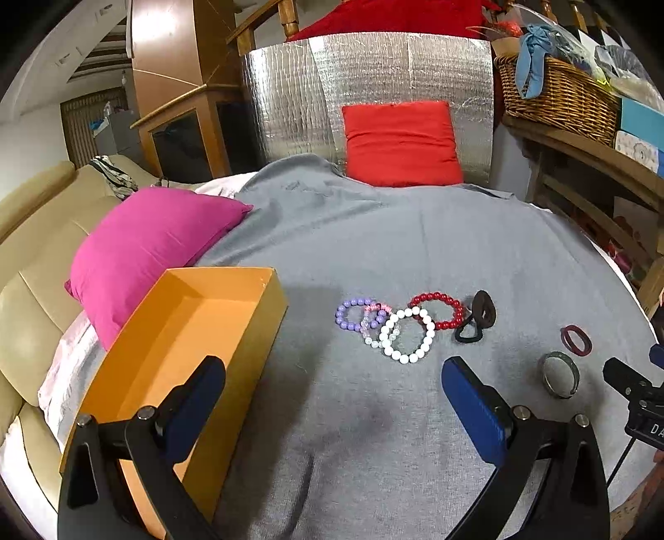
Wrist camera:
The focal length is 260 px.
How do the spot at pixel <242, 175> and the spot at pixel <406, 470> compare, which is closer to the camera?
spot at pixel <406, 470>
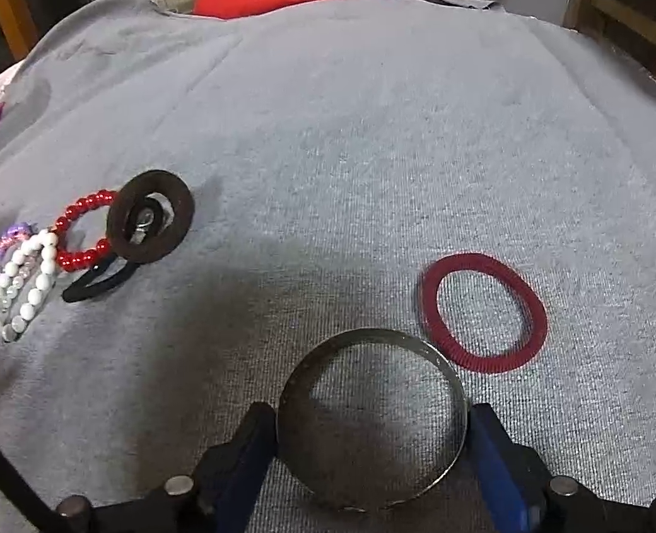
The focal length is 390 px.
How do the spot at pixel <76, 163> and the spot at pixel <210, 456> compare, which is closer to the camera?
spot at pixel <210, 456>
